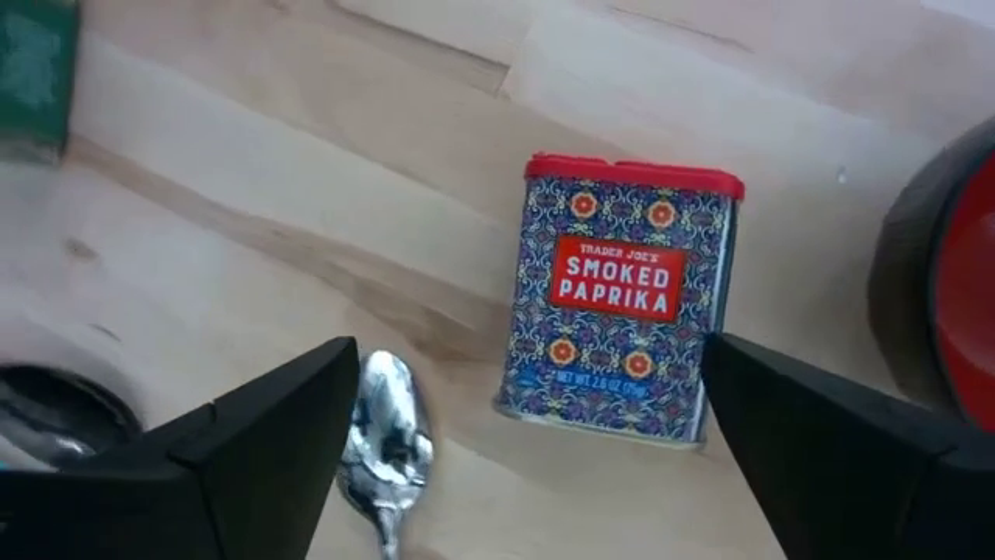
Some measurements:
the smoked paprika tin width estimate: 6.0 centimeters
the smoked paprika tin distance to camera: 14.8 centimeters
